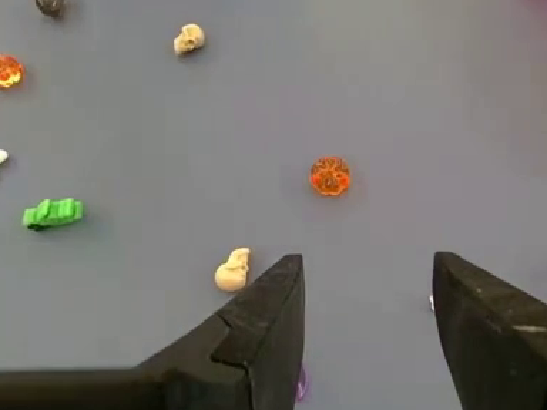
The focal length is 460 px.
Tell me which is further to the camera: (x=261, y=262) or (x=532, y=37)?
(x=532, y=37)

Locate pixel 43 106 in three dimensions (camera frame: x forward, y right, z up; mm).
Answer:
(328, -154, 67)

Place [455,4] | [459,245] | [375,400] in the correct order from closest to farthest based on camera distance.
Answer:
[375,400]
[459,245]
[455,4]

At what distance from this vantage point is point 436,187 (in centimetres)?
25.7

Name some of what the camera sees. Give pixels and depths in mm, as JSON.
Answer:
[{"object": "pale skull", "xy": [234, 269], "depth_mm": 244}, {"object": "orange pumpkin", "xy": [331, 175], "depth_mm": 264}]

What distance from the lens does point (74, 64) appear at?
1.120 feet

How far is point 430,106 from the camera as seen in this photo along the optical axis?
0.923 feet

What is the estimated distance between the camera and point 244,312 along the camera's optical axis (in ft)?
0.25

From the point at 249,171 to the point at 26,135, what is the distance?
0.15m

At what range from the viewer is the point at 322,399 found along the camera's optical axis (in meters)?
0.22

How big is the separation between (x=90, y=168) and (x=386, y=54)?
0.670ft

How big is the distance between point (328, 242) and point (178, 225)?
8.6 cm

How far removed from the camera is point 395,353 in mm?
222

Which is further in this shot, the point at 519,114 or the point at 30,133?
the point at 30,133

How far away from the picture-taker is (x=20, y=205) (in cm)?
29.5

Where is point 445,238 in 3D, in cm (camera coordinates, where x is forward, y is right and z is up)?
(24.3, 9.3, -1.8)

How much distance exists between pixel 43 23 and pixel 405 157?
0.29 m

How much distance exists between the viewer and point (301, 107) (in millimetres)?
296
